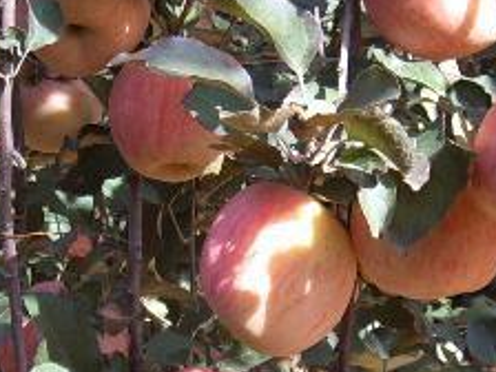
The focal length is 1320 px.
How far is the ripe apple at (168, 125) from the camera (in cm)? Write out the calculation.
Opposite edges: (164, 73), (164, 182)
Real size ≈ 8.3 cm
Apparent size = 182 - 73 = 109 px
Depth = focal length * real size / apparent size = 1320 * 8.3 / 109 = 100.5 cm
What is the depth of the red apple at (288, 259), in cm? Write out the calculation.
Opposite edges: (278, 183), (278, 358)
Real size ≈ 11.3 cm
Apparent size = 358 - 183 = 175 px
Depth = focal length * real size / apparent size = 1320 * 11.3 / 175 = 85.2 cm
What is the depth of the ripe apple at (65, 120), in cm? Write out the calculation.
Opposite edges: (20, 116), (102, 116)
Real size ≈ 8.7 cm
Apparent size = 102 - 20 = 82 px
Depth = focal length * real size / apparent size = 1320 * 8.7 / 82 = 140.0 cm
